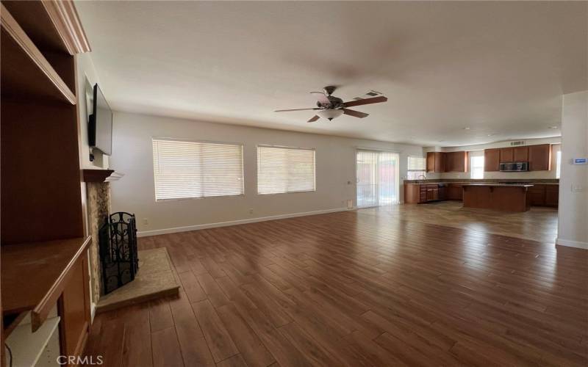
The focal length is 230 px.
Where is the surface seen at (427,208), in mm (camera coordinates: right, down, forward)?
(4761, 905, 8125)

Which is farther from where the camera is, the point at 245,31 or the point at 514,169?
the point at 514,169

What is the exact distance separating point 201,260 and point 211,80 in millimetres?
2534

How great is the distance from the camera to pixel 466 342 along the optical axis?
5.46 feet

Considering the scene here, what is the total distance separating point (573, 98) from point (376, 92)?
3.19 metres

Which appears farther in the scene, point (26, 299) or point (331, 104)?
point (331, 104)

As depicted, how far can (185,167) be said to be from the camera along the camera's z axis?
5.10 metres

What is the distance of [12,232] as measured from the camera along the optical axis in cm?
133

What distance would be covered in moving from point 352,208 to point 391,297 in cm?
594

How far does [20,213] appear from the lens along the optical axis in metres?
1.35

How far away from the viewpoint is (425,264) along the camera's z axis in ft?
10.1

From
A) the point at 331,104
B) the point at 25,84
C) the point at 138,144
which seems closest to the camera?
the point at 25,84

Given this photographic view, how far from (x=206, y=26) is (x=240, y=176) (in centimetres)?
405

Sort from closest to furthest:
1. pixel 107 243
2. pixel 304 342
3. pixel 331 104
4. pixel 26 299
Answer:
1. pixel 26 299
2. pixel 304 342
3. pixel 107 243
4. pixel 331 104

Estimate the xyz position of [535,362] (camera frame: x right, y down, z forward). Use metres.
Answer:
(1.58, 1.17, 1.49)

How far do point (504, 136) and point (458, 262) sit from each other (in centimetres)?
712

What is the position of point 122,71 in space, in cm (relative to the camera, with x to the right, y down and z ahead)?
(-208, -136, 276)

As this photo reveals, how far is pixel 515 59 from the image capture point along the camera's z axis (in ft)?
8.26

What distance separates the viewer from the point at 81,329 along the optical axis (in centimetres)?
160

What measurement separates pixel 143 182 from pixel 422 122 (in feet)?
21.0

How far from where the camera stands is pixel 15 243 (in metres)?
1.33

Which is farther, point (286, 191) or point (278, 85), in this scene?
point (286, 191)

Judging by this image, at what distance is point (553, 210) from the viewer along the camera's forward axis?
7480 millimetres
